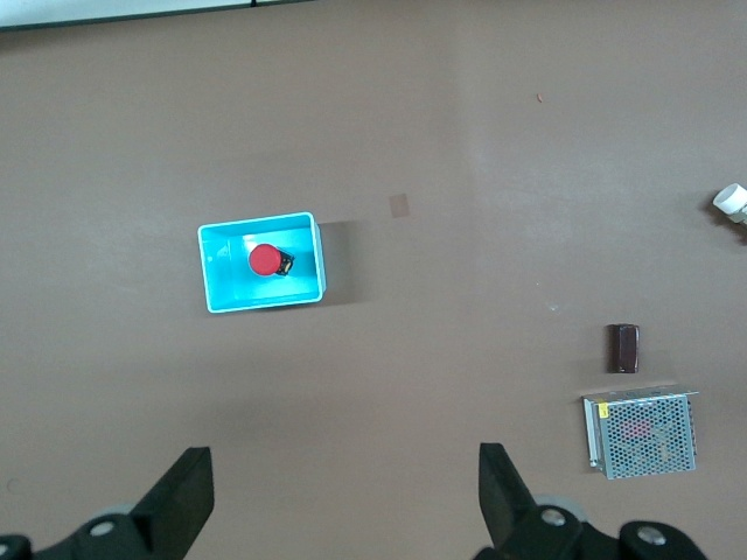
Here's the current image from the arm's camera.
From the fingertips, how far forward (along the gripper axis) is the red button (centimetres)?
37.8 cm.
Where is the red button left-right relative to the gripper fingers, and how far (centimetres)?
Left by 12.3 cm.
In the image, to point at the red button, up or down for the end effector?
Up.
